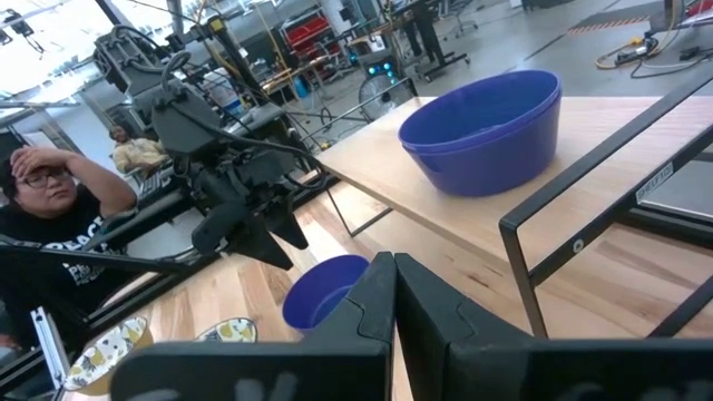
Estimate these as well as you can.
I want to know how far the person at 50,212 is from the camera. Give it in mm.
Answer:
Around 1266 millimetres
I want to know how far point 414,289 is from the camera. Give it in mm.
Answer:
Around 80 millimetres
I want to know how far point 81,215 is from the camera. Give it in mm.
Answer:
Around 1350 millimetres
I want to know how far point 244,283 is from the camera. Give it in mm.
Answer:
Around 639 millimetres
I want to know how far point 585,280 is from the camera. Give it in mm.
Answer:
Around 345 millimetres
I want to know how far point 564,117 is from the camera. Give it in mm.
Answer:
Around 311 millimetres
